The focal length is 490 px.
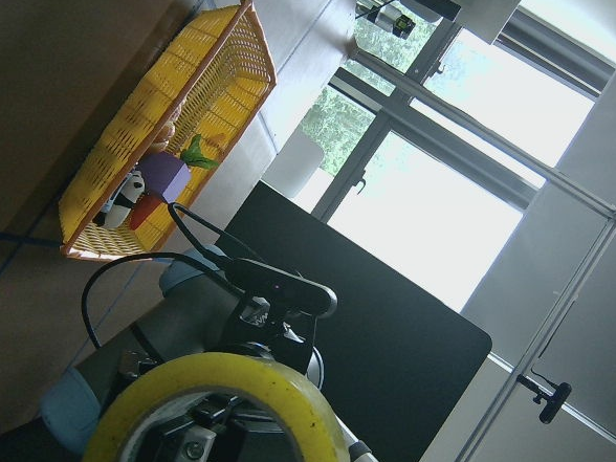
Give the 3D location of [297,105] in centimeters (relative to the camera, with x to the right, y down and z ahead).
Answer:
(-3.0, -34.3, 133.4)

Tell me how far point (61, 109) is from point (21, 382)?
56.0cm

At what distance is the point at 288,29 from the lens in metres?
0.971

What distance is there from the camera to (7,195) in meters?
0.549

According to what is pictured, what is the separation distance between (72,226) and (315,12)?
70.9 cm

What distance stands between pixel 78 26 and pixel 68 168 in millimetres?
191

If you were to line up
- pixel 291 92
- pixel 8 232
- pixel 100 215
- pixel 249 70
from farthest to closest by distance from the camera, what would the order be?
1. pixel 291 92
2. pixel 249 70
3. pixel 100 215
4. pixel 8 232

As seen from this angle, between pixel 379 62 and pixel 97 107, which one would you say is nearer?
pixel 97 107

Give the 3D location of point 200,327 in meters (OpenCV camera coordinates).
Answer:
(-0.108, 0.097, 0.491)

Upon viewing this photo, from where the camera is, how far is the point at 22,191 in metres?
0.566

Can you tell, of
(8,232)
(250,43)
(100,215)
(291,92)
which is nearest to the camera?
(8,232)

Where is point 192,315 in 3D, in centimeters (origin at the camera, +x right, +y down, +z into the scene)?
(-11.7, 8.6, 49.4)

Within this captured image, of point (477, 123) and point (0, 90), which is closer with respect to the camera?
point (0, 90)

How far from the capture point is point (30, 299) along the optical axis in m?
0.720

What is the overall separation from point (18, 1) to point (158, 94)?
8.45 inches

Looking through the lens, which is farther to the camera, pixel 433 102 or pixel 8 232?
pixel 433 102

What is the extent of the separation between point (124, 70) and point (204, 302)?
1.005 feet

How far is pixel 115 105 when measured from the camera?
2.042 feet

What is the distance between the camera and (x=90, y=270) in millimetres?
838

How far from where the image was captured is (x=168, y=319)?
49.2cm

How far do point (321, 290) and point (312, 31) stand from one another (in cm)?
85.5

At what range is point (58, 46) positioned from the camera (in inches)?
19.02

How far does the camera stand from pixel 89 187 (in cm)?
61.1
